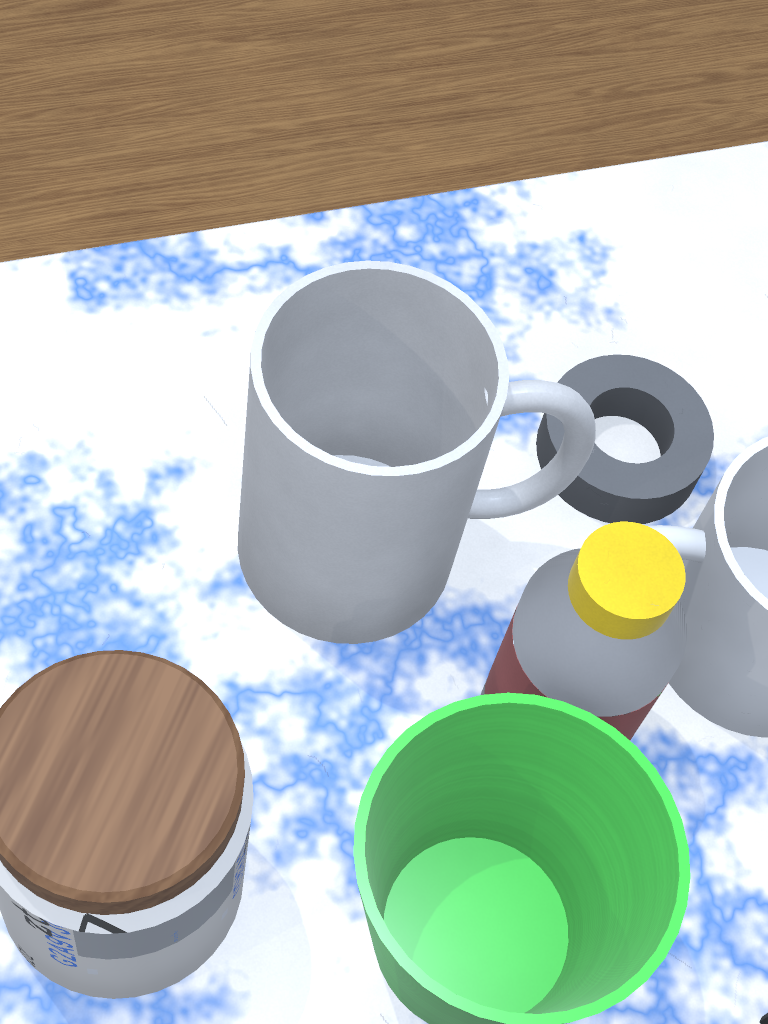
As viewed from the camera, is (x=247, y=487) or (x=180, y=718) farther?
(x=247, y=487)

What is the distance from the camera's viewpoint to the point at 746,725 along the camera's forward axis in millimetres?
534

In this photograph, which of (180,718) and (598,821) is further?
(598,821)

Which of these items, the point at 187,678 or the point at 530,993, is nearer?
the point at 187,678

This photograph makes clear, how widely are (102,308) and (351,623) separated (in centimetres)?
16.1

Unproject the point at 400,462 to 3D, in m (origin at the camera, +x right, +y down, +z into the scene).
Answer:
(0.006, -0.017, 0.566)

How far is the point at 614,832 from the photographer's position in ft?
1.52

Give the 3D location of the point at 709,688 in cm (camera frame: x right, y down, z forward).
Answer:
(10.6, 5.8, 52.7)

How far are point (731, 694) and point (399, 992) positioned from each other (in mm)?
145

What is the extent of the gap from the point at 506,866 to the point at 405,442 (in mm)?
147

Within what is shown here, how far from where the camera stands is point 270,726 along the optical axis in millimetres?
523

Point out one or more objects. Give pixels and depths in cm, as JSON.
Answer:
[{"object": "cup", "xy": [518, 863], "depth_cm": 50.6}, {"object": "bottle", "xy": [599, 627], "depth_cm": 44.2}]

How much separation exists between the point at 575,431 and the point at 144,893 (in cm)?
19.6

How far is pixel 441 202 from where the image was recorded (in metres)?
0.64

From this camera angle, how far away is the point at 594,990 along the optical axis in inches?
17.14

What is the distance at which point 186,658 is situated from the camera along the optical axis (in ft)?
1.74

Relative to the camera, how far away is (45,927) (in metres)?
0.41

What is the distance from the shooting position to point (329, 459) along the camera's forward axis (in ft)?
1.46
